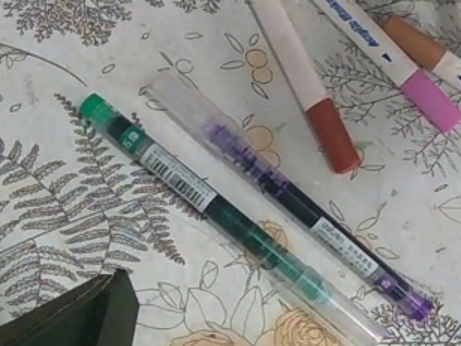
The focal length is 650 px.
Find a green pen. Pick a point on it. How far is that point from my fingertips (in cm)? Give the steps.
Where the fingertips would meet: pixel (315, 281), depth ≈ 14.9 cm
Green pen: pixel (306, 289), depth ≈ 24.4 cm
Ahead = object depth - fingertip depth = 24.4 - 14.9 = 9.5 cm
Right of the fingertips ≈ -0.5 cm
Down from the fingertips ≈ 1.5 cm
Straight-line distance = √(ahead² + right² + down²) = √(9.5² + (-0.5)² + 1.5²) = 9.6 cm
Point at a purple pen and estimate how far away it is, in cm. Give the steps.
Position in the image: (196, 114)
Opposite edges: (158, 81), (424, 317)
Apparent span = √((424 - 158)² + (317 - 81)²) = 356 px
Actual span ≈ 14.0 cm
Depth = focal length · actual span / apparent span = 650 · 14.0 / 356 = 25.6 cm
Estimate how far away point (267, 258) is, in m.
0.24
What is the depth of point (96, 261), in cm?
22.5
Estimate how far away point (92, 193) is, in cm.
23.2
